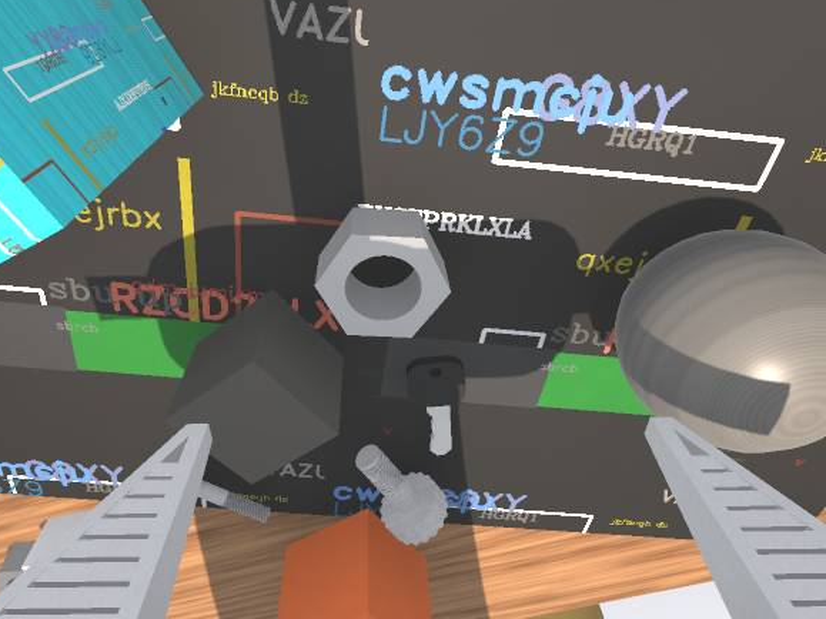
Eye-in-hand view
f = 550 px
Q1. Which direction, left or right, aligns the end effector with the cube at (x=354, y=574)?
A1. left

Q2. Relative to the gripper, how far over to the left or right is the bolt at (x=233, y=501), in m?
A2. left 0.063 m

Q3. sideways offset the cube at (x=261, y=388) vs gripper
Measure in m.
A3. left 0.040 m

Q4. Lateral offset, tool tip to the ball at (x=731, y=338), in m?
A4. right 0.067 m

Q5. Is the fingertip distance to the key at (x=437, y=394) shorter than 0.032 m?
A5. no

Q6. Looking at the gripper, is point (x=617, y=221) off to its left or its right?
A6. right

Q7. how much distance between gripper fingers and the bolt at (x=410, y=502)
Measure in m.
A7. 0.101 m

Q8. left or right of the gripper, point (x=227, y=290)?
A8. left

